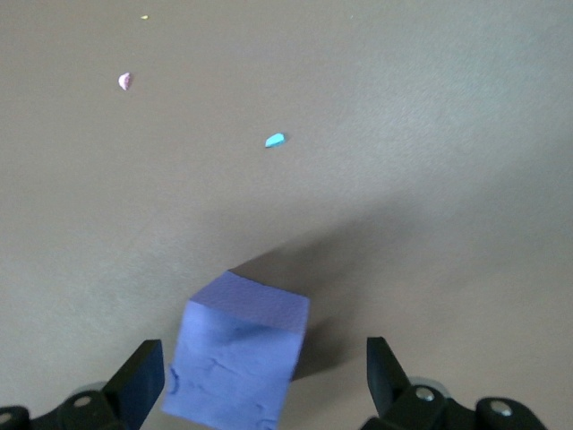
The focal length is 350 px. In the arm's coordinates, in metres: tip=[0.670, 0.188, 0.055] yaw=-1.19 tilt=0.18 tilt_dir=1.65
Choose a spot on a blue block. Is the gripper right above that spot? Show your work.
Blue block: pixel (243, 326)
Going straight down, the gripper lands at: (266, 341)
Offset right in the image ≈ -0.011 m
Offset up in the image ≈ 0.008 m
Image right, in the arm's axes = (cos(yaw), sin(yaw)) = (cos(-1.19), sin(-1.19)) = (0.372, -0.928)
Image up, in the arm's axes = (-sin(yaw), cos(yaw)) = (0.928, 0.372)
Move = offset right × image right + offset up × image up = -0.011 × (0.372, -0.928) + 0.008 × (0.928, 0.372) = (0.003, 0.013) m
Target = tip + move = (0.670, 0.188) + (0.003, 0.013) = (0.673, 0.201) m
Length of the move = √(0.003² + 0.013²) = 0.013 m
Lined up (within 0.02 m)? 0.013 < 0.02, so yes
